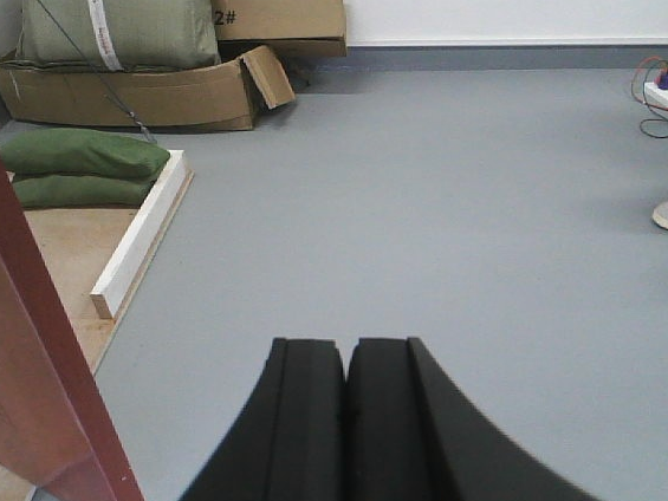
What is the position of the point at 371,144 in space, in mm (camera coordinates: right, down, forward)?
(135, -378, 2068)

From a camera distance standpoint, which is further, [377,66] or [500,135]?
[377,66]

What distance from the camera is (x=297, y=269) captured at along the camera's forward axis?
5.084 ft

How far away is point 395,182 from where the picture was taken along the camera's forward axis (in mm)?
1864

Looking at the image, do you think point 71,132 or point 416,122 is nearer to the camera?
point 71,132

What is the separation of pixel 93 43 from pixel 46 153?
465 mm

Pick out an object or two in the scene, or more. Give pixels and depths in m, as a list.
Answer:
- white beam (138, 251): 1.546 m

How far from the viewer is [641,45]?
243.6 centimetres

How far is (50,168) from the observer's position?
68.08 inches

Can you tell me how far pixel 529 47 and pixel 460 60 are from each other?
29.2 cm

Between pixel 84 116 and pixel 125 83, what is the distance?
263 mm

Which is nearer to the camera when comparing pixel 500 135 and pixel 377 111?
pixel 500 135

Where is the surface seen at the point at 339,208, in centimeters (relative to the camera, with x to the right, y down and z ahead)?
(1.8, -12.7, 176.4)

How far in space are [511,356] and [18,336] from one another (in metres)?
0.99

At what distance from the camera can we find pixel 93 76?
80.25 inches

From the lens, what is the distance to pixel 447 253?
1.58 m

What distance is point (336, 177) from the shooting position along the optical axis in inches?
74.88

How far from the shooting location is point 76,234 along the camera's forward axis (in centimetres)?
168.3
